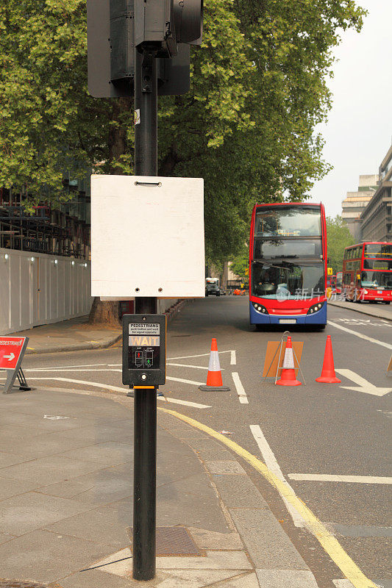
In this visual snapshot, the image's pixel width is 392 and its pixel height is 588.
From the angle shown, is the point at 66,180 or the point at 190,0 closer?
the point at 190,0

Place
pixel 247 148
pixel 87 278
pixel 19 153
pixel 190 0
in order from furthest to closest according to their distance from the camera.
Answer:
pixel 87 278 > pixel 247 148 > pixel 19 153 > pixel 190 0

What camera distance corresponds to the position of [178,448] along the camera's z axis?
6559 millimetres

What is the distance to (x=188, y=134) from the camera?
23328 millimetres

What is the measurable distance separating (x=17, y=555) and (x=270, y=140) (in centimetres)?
2157

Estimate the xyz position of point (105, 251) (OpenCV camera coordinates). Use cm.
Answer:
(-48, -22, 355)

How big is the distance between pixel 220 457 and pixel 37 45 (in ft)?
52.9

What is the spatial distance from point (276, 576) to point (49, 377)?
9193 mm

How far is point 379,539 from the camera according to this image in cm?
444

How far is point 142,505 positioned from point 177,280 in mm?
1201

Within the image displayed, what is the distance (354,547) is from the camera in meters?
4.30

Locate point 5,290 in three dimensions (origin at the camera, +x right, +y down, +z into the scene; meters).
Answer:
(-5.62, -0.10, 19.86)

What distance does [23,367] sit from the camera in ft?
46.1

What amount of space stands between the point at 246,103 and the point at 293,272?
19.3ft

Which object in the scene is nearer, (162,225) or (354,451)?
(162,225)

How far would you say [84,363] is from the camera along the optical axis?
14523 millimetres

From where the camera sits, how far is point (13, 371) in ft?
33.6

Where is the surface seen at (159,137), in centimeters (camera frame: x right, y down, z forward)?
(-127, -552, 2377)

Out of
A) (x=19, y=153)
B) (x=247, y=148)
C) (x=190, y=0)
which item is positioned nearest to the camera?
(x=190, y=0)

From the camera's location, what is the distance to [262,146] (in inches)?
926

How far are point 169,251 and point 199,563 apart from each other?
1.76 meters

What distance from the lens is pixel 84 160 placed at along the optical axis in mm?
22844

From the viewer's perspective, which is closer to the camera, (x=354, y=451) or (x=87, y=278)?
(x=354, y=451)
